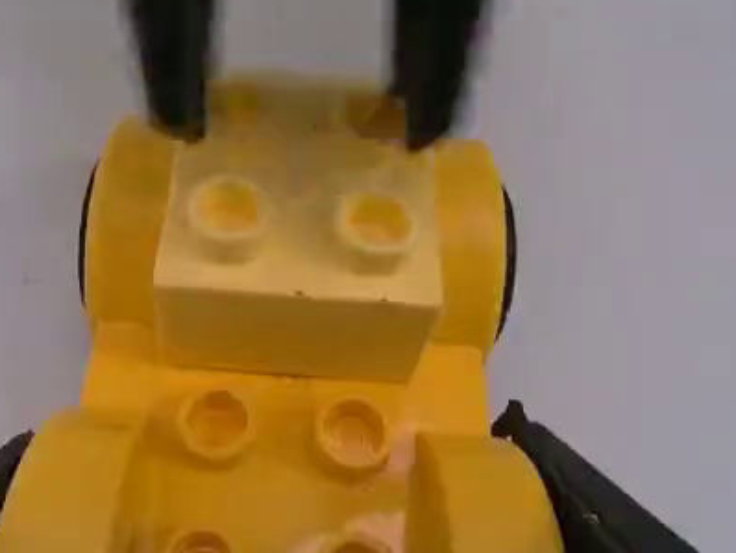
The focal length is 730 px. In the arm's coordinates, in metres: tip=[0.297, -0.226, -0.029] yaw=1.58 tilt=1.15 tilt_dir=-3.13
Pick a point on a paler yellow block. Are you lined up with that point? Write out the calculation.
Paler yellow block: pixel (300, 333)
Spot straight below the gripper: (276, 467)
Gap right in the picture: about 0.003 m
Gap up in the picture: about 0.008 m
Picture right, in the arm's axes = (cos(yaw), sin(yaw)) = (cos(1.58), sin(1.58)) = (-0.009, 1.000)
Picture up, in the arm's axes = (-sin(yaw), cos(yaw)) = (-1.000, -0.009)
Move = gap right * picture right + gap up * picture up = 0.003 * (-0.009, 1.000) + 0.008 * (-1.000, -0.009) = (-0.008, 0.003) m
Goal = tip + move = (0.297, -0.226) + (-0.008, 0.003) = (0.289, -0.223) m
Length of the move = sqrt((-0.008)^2 + 0.003^2) = 0.009 m
Lined up (within 0.02 m)? 0.009 < 0.02, so yes
